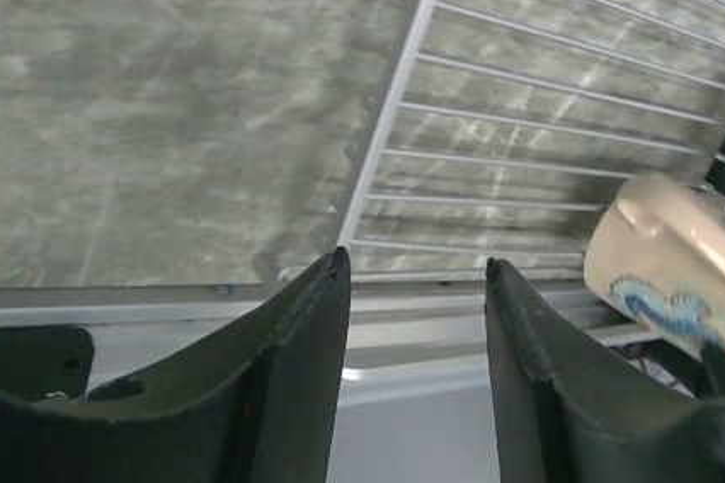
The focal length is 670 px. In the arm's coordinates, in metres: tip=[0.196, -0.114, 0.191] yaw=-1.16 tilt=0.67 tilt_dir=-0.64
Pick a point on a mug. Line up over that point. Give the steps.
Mug: at (693, 271)
Going straight down, the gripper lands at: (187, 34)
Error right in the image ~ 0.219 m
Error up in the image ~ -0.143 m
Image right, in the arm's axes = (cos(yaw), sin(yaw)) = (cos(-1.16), sin(-1.16)) = (0.399, -0.917)
Image up, in the arm's axes = (-sin(yaw), cos(yaw)) = (0.917, 0.399)
Move = error right * image right + error up * image up = 0.219 * (0.399, -0.917) + (-0.143) * (0.917, 0.399) = (-0.044, -0.258) m
New position = tip + move = (0.196, -0.114) + (-0.044, -0.258) = (0.152, -0.372) m
Length of the move = sqrt((-0.044)**2 + (-0.258)**2) = 0.262 m
Lined up to begin with (within 0.02 m)? 0.262 >= 0.02, so no
